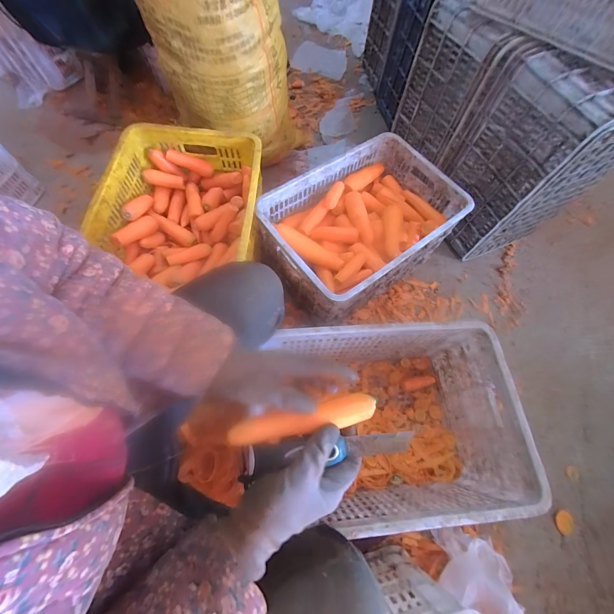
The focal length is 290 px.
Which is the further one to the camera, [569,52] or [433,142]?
[433,142]

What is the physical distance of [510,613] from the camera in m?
0.620

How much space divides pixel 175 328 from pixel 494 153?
95.3 cm

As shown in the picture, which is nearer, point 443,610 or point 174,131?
point 443,610

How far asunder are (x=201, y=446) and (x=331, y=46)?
2.156 meters

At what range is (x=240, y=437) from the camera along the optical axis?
29.0cm

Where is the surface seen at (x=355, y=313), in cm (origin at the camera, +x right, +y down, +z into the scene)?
(15.8, 2.0, 92.9)

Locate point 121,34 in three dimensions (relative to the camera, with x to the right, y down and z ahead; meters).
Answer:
(-0.678, -0.997, 1.044)

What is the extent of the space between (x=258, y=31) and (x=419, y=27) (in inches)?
25.67

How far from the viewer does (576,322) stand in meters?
1.026

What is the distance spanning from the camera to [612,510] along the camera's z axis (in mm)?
794

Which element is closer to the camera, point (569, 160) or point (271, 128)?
point (569, 160)

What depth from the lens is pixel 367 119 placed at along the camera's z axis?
138.5cm

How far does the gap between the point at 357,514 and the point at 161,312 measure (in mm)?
496

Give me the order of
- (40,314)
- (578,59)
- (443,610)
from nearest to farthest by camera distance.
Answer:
(40,314) < (443,610) < (578,59)

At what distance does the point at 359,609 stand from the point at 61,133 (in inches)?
74.73

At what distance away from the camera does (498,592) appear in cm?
65.1

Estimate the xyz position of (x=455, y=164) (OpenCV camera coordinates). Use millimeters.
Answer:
(481, -460, 924)

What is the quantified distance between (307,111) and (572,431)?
1.618 m

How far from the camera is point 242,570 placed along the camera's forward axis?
232 mm

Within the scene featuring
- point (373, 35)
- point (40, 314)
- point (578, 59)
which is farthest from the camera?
point (373, 35)

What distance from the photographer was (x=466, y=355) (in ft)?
2.365

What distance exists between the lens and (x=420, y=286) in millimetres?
1003
